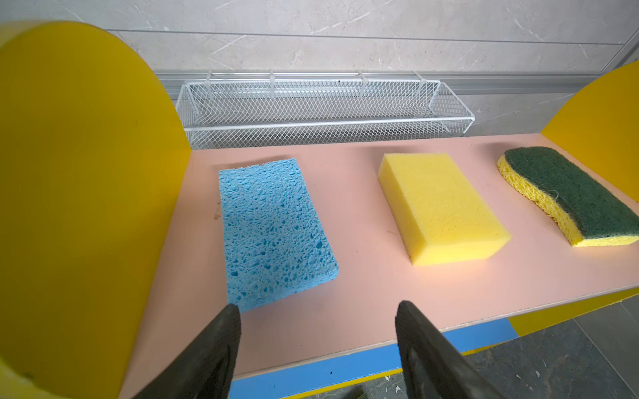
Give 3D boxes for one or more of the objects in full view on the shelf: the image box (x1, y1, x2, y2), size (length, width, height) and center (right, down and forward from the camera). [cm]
yellow sponge: [378, 154, 511, 266]; [9.2, 7.0, 3.0]; [9.8, 0.5, 19.9] cm

